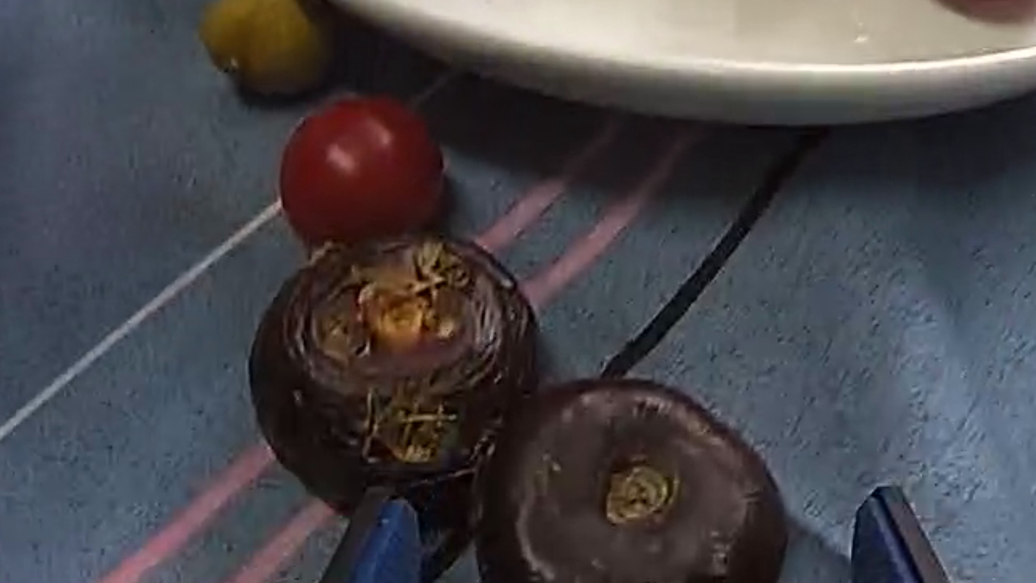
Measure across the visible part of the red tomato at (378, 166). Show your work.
Physical size ~ 2.7 cm
Endpoints: (280, 177), (440, 160)
Size in pixels = sqrt((440 - 280)**2 + (177 - 160)**2) = 161 px
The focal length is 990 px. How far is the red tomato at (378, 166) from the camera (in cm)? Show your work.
Distance from the camera = focal length * physical size / size in pixels = 990 * 2.7 / 161 = 16.6 cm
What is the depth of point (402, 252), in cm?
14.5
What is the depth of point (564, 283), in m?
0.169
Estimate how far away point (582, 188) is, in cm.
18.1
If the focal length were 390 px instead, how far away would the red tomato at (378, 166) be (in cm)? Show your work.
Distance from the camera = focal length * physical size / size in pixels = 390 * 2.7 / 161 = 6.5 cm
